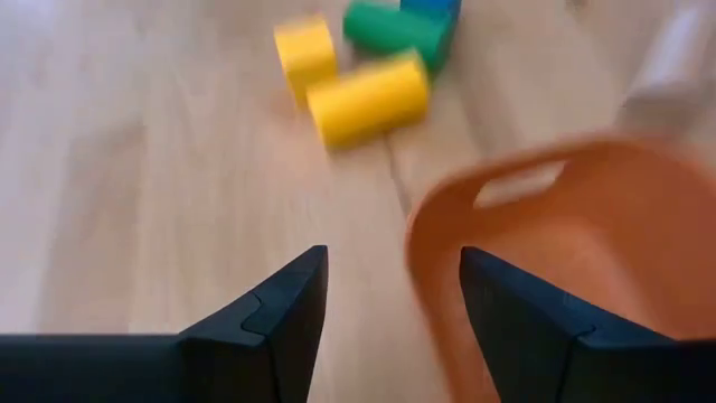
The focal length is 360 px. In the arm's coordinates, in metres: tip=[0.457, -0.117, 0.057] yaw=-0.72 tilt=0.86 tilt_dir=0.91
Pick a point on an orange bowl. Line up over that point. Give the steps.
Orange bowl: pixel (559, 258)
Going straight down, the gripper lands at: (393, 313)
Offset right in the image ≈ 0.076 m
Offset up in the image ≈ 0.021 m
Image right, in the arm's axes = (cos(yaw), sin(yaw)) = (cos(-0.72), sin(-0.72)) = (0.752, -0.659)
Image up, in the arm's axes = (-sin(yaw), cos(yaw)) = (0.659, 0.752)
Move = offset right * image right + offset up * image up = 0.076 * (0.752, -0.659) + 0.021 * (0.659, 0.752) = (0.071, -0.034) m
New position = tip + move = (0.457, -0.117) + (0.071, -0.034) = (0.528, -0.151) m
Length of the move = sqrt(0.071^2 + (-0.034)^2) = 0.079 m
Lined up to begin with (within 0.02 m)? 0.079 >= 0.02, so no
